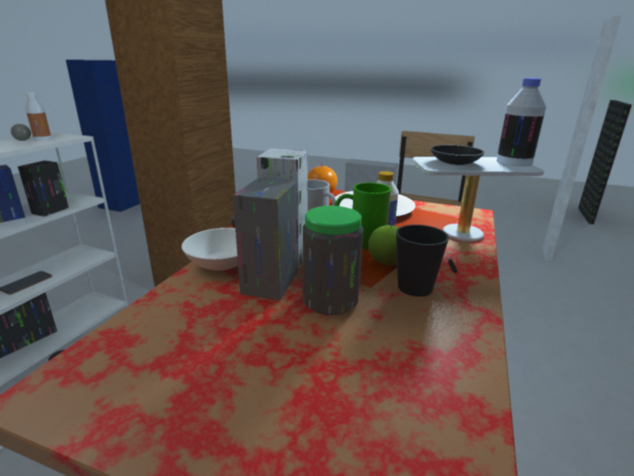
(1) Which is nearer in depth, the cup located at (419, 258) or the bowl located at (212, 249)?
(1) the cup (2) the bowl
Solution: (1) the cup
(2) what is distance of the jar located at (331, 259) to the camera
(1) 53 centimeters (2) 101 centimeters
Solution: (1) 53 centimeters
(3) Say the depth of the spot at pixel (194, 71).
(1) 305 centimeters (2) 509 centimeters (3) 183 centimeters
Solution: (3) 183 centimeters
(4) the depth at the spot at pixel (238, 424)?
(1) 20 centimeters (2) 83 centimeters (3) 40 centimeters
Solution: (3) 40 centimeters
